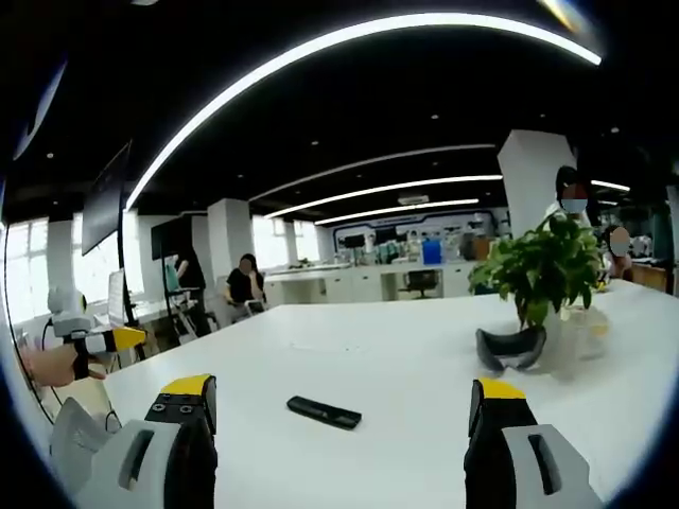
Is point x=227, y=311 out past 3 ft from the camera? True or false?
True
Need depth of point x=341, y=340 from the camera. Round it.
Approximately 2 ft
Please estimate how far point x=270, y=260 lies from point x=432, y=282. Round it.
Approximately 11 ft
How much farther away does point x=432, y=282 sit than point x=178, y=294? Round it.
Approximately 6 ft
